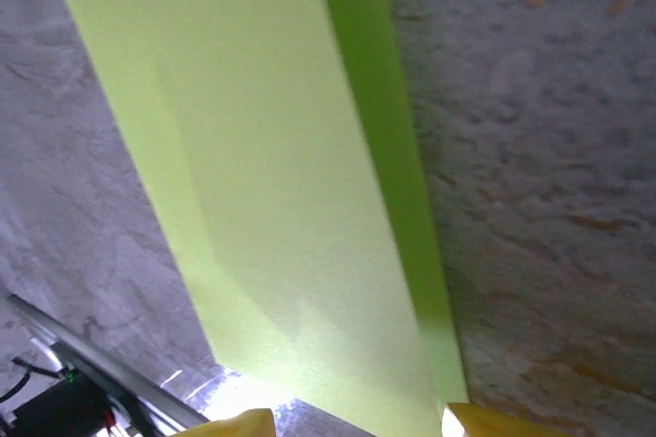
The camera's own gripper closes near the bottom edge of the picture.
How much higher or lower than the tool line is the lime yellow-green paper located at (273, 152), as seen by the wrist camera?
0.054 m up.

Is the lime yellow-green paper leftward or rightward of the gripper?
Left for the lime yellow-green paper.

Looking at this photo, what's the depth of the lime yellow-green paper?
The lime yellow-green paper sits about 0.090 m away.

